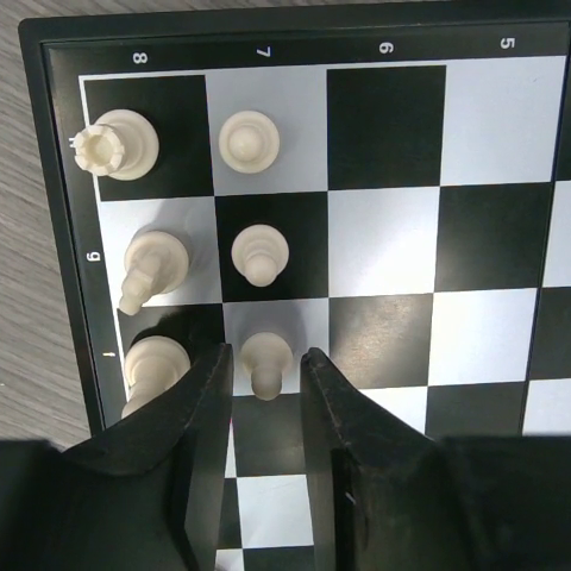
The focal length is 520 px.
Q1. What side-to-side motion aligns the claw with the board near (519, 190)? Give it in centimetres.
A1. right by 7.2 cm

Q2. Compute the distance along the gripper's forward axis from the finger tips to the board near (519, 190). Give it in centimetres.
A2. 3.2 cm

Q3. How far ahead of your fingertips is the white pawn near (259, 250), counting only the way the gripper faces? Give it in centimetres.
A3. 1.9 cm

